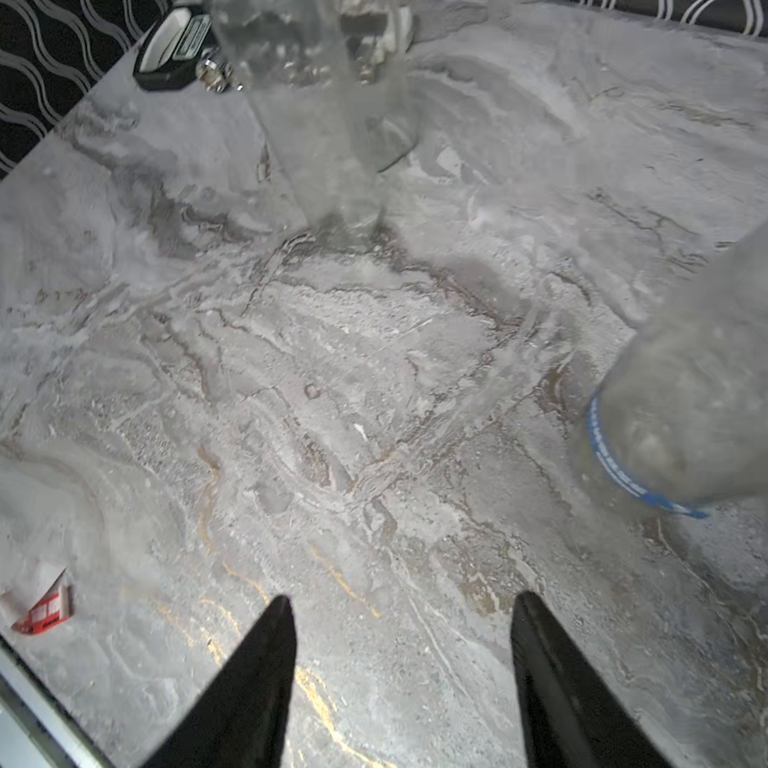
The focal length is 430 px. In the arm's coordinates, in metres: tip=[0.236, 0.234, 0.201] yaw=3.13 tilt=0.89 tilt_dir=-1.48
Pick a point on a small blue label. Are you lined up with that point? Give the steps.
Small blue label: pixel (620, 475)
Spot straight below the gripper: (447, 596)
Gap right in the picture ≈ 0.087 m
Gap up in the picture ≈ 0.052 m
Picture right, in the arm's axes = (cos(yaw), sin(yaw)) = (cos(3.13), sin(3.13)) = (-1.000, 0.012)
Picture up, in the arm's axes = (-sin(yaw), cos(yaw)) = (-0.012, -1.000)
Move = gap right · picture right + gap up · picture up = 0.087 · (-1.000, 0.012) + 0.052 · (-0.012, -1.000) = (-0.088, -0.051) m
Goal = tip + move = (0.236, 0.234) + (-0.088, -0.051) = (0.148, 0.183) m
Distance to move = √((-0.088)² + (-0.051)²) = 0.102 m
Lined up (within 0.02 m)? 0.102 ≥ 0.02, so no
